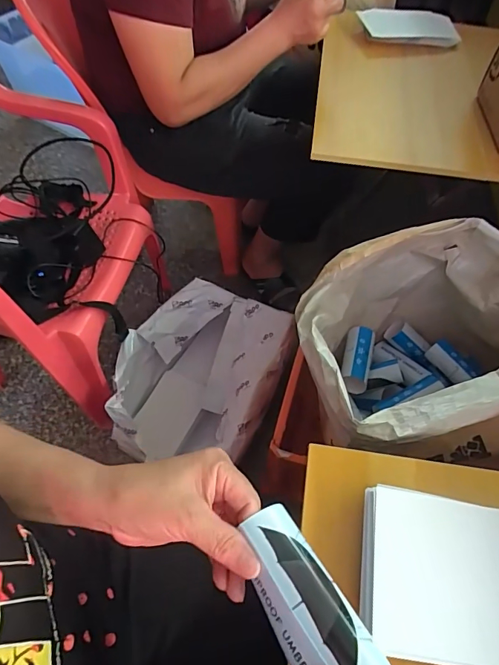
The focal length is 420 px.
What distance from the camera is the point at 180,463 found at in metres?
0.29

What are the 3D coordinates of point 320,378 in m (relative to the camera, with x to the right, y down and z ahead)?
(0.097, 0.062, 0.554)

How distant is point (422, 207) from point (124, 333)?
74.3 cm

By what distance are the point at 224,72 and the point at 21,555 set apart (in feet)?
2.71

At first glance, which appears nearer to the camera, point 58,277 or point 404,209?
point 58,277

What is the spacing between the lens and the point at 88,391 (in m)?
0.90

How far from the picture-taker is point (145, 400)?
3.325ft

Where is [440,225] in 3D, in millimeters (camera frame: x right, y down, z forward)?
(289, -159, 613)

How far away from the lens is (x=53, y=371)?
80.3cm

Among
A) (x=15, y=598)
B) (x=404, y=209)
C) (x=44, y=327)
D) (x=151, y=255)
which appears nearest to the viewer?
(x=15, y=598)

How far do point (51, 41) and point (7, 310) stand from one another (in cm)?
52.8

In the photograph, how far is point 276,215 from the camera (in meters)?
1.06

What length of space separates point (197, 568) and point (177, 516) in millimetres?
211

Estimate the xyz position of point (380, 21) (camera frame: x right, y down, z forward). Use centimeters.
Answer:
(31.1, -72.5, 98.8)

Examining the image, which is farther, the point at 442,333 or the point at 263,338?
the point at 263,338

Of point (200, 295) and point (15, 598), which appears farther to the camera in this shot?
point (200, 295)

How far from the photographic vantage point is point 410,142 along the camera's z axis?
35.65 inches

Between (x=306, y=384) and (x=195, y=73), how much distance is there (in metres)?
0.70

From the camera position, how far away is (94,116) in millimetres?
863

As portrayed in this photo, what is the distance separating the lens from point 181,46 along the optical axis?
754mm

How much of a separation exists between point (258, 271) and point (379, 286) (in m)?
0.50

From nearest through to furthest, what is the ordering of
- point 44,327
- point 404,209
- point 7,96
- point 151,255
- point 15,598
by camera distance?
point 15,598 < point 44,327 < point 7,96 < point 404,209 < point 151,255

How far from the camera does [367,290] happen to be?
2.520 ft
